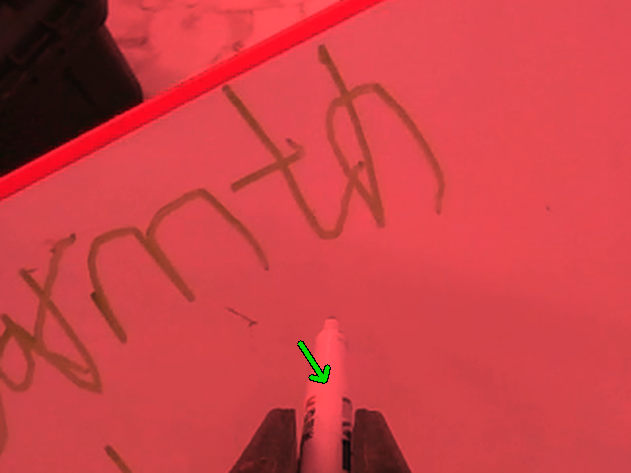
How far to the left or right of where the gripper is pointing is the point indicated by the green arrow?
0.2 cm left
